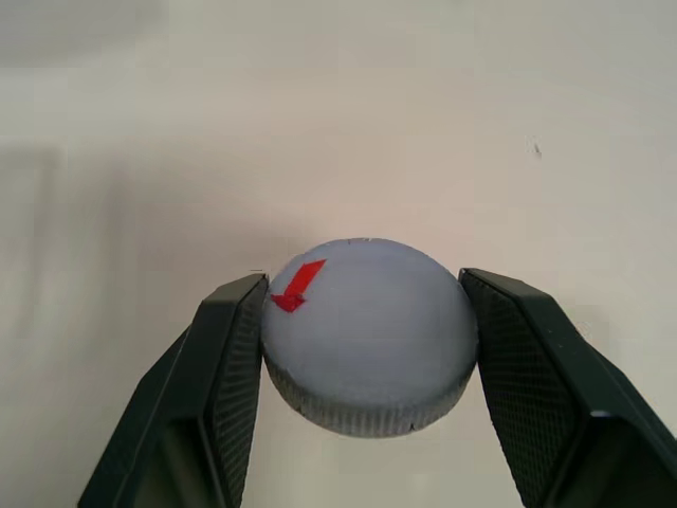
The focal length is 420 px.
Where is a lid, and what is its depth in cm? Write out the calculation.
Position in the image: (369, 332)
Endpoints: (261, 338), (478, 338)
Size in the image = 478 − 261 = 217 px
Actual size ≈ 4.5 cm
Distance = focal length × actual size ÷ size in the image = 420 × 4.5 ÷ 217 = 8.7 cm
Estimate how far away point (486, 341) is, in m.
0.085
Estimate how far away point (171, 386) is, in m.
0.061
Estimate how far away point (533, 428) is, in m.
0.067
